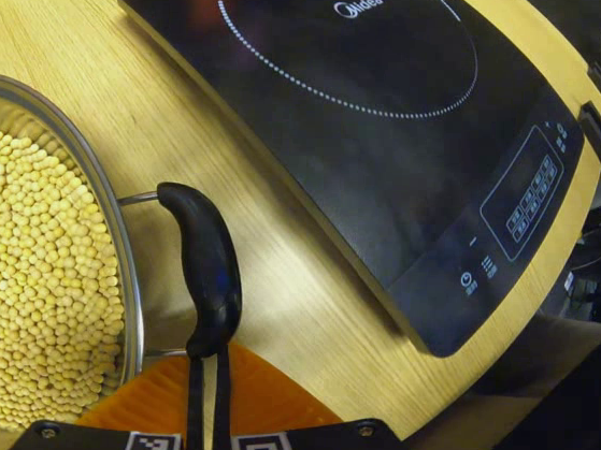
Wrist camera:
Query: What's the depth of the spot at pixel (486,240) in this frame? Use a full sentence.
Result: The image puts the spot at pixel (486,240) at a depth of 7.2 inches.
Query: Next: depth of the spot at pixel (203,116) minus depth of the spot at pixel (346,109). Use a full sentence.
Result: Depth-wise, the spot at pixel (203,116) exceeds the spot at pixel (346,109) by 1.0 inches.
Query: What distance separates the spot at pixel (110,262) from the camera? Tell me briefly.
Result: The depth of the spot at pixel (110,262) is 6.4 inches.
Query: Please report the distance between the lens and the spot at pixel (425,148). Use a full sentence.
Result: The distance from the camera to the spot at pixel (425,148) is 7.1 inches.
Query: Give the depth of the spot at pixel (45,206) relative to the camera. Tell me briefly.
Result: The spot at pixel (45,206) sits 6.2 inches from the camera.
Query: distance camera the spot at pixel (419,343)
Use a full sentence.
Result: In this image, the depth of the spot at pixel (419,343) is roughly 6.6 inches.
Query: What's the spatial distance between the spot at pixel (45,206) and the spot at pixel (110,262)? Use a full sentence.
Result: In the real scene, the spot at pixel (45,206) and the spot at pixel (110,262) are separated by 2.2 inches, point to point.
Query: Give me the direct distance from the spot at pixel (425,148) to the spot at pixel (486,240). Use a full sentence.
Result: The distance of the spot at pixel (425,148) from the spot at pixel (486,240) is about 2.7 inches.
